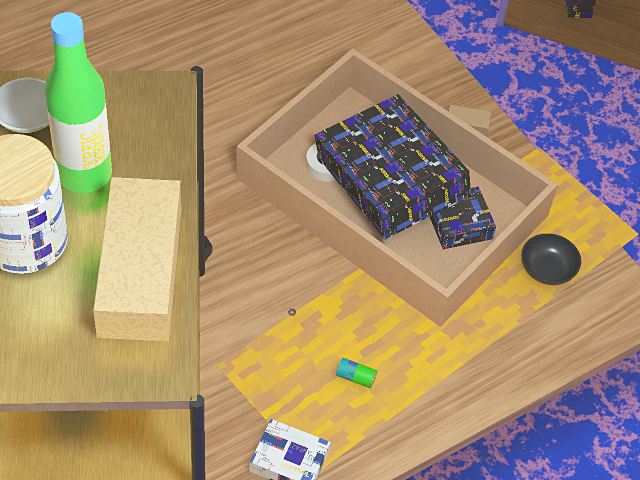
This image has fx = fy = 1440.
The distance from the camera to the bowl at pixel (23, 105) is 1.62 meters.
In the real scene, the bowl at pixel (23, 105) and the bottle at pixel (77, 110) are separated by 0.20 meters, point to point.
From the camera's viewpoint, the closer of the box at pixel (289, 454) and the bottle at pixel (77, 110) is the bottle.
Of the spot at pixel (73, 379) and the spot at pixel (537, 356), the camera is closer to the spot at pixel (73, 379).
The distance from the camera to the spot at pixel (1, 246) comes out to 1.45 meters.
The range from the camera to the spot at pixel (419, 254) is 2.05 meters.
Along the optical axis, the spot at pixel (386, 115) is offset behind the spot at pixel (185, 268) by 0.57 meters.
